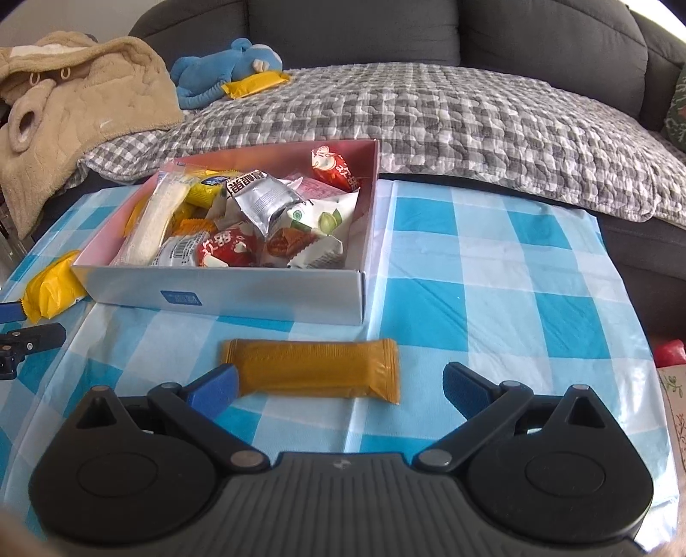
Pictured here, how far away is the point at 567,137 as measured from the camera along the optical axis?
0.905ft

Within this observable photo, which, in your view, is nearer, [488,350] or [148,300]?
[488,350]

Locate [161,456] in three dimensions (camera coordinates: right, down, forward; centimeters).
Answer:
(-3.6, 3.4, 5.1)

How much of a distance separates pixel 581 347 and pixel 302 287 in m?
0.19

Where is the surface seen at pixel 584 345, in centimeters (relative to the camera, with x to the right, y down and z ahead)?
(16.6, 3.7, 16.7)

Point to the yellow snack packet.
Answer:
(52, 287)

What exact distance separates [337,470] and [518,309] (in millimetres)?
188

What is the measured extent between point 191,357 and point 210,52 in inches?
36.85

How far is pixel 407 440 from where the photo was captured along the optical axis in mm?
145

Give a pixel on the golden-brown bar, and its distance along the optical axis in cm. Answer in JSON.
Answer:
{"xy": [313, 369], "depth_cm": 16.8}

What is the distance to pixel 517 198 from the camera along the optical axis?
0.957 ft

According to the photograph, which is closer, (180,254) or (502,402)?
(502,402)

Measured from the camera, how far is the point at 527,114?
29.4 cm

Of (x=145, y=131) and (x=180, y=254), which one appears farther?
(x=145, y=131)

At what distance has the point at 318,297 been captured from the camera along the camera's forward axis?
184 millimetres

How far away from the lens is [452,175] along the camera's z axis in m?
0.30

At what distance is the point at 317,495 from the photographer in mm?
47

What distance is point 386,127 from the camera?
315 millimetres

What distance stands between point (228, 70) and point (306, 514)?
76.7cm

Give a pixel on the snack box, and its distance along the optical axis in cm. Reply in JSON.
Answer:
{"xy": [240, 296], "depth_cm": 19.2}
